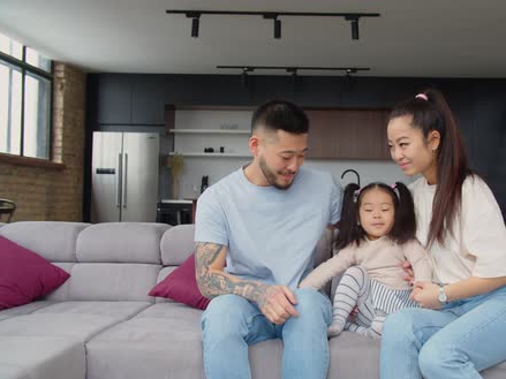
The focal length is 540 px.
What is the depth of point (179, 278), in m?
2.34
